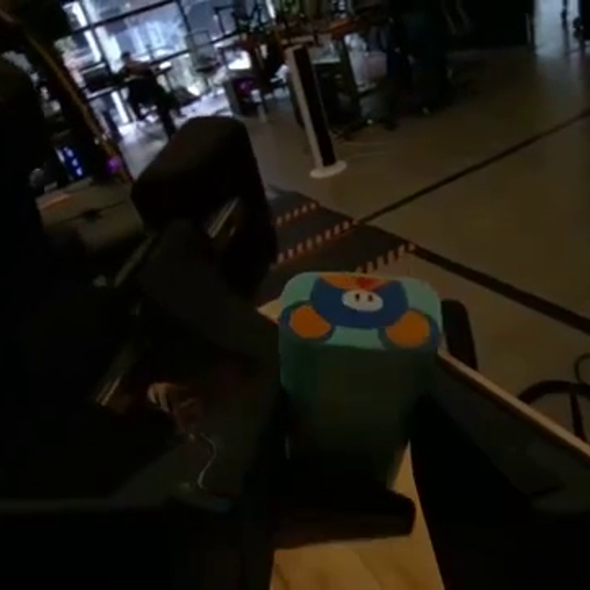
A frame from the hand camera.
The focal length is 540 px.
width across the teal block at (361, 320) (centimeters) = 2.4
